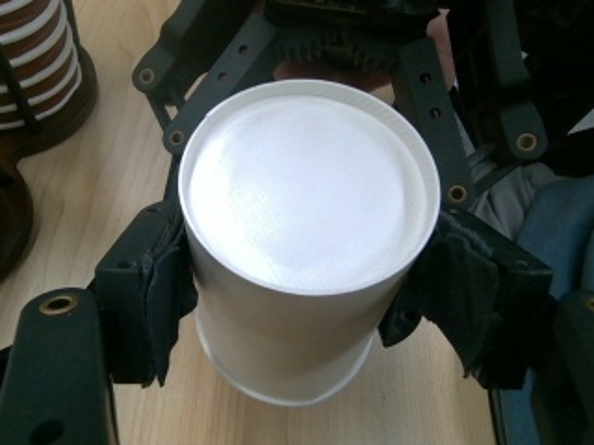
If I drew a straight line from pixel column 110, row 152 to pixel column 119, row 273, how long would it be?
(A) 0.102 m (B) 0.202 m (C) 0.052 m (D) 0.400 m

B

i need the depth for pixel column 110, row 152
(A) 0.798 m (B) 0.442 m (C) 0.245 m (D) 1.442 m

C

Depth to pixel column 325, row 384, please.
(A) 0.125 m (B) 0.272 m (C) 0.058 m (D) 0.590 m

A

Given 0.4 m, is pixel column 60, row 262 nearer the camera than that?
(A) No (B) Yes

B

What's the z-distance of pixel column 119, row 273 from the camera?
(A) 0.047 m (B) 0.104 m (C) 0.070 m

C

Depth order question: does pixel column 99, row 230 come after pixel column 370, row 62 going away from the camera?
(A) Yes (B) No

A

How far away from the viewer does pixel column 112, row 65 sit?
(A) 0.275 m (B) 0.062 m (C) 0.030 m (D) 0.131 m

A

